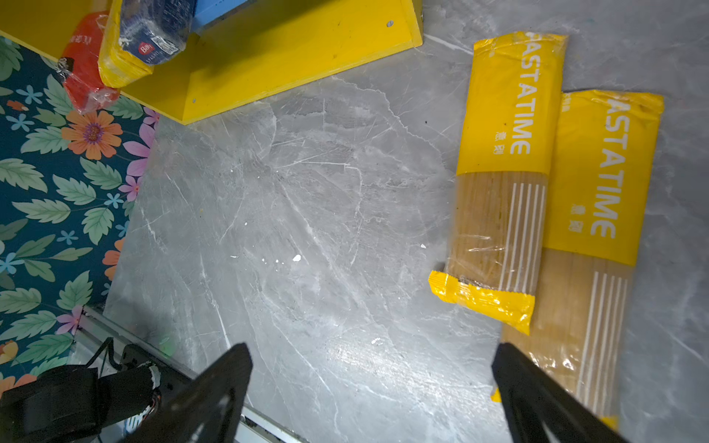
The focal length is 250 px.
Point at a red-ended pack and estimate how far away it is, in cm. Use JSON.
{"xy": [92, 96], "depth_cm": 34.0}
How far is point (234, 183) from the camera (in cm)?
43.2
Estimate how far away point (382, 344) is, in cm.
27.8
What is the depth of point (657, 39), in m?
0.23
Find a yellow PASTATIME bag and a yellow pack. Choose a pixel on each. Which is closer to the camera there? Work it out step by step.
Yellow PASTATIME bag: pixel (518, 62), depth ≈ 24.4 cm
Yellow pack: pixel (599, 183), depth ≈ 20.2 cm
Compare the depths: 20.2 < 24.4
Closer: yellow pack
